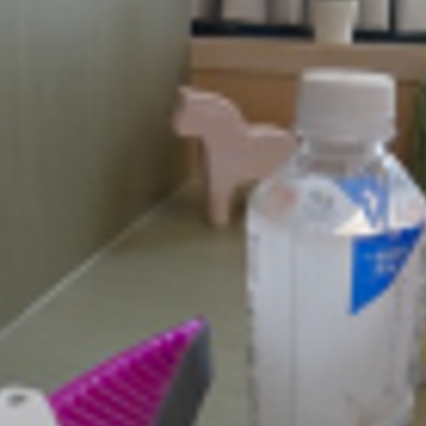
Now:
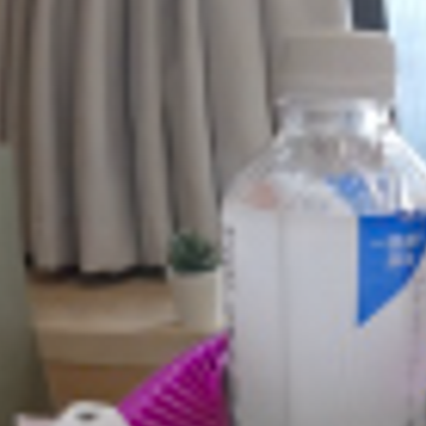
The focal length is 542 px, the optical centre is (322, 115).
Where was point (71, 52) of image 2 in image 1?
out of view
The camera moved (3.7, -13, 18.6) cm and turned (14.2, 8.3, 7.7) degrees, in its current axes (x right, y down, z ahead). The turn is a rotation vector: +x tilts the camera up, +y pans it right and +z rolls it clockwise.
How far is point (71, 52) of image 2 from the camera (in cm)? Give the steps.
Same point in image 1: out of view, so can't triangulate
Depth by eye ≈ 78.9 cm
